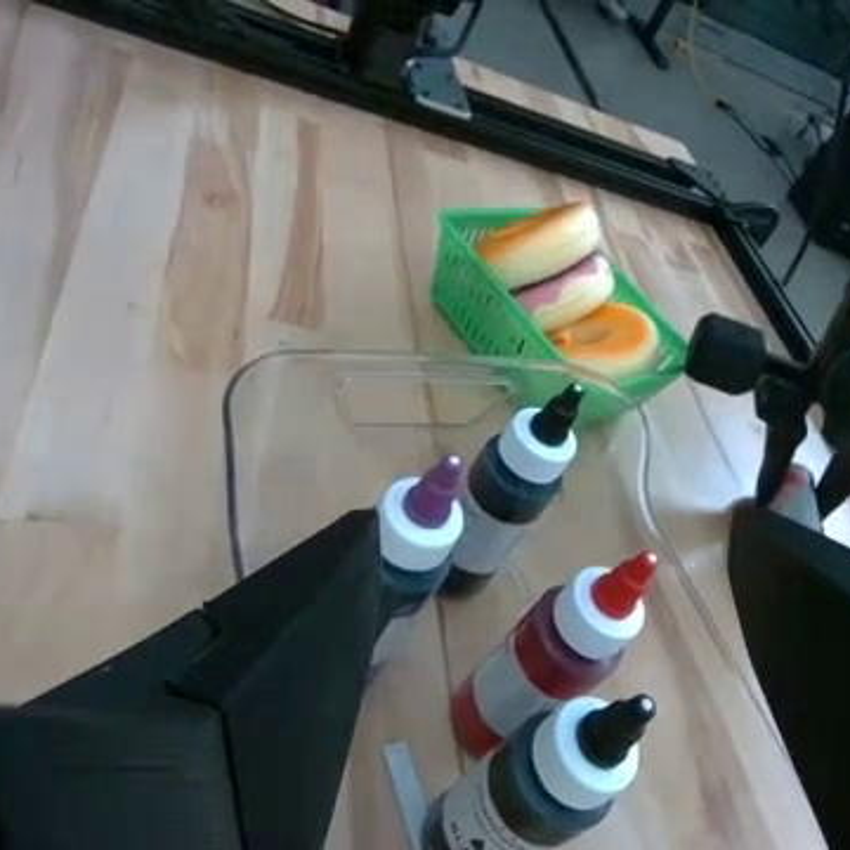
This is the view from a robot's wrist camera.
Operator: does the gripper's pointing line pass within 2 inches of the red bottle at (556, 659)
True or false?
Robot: false
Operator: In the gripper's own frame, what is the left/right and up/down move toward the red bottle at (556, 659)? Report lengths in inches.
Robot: 0.3 right; 4.3 down
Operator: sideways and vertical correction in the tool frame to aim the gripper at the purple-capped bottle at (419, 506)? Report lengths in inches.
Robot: 1.4 left; 2.1 down
